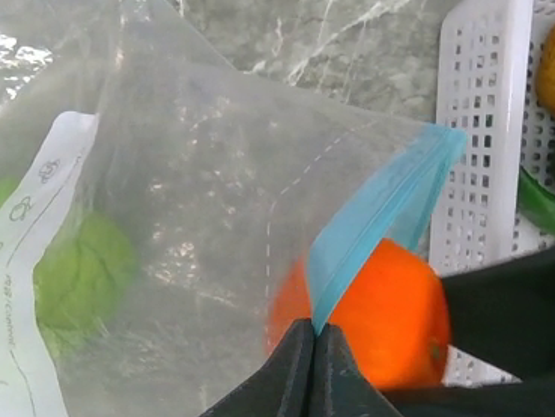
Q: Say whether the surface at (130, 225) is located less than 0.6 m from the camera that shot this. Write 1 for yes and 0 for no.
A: 1
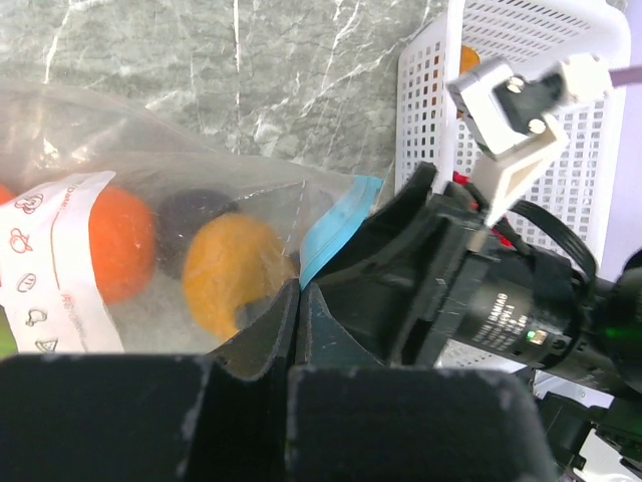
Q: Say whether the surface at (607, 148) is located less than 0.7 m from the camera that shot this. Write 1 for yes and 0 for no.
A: 1
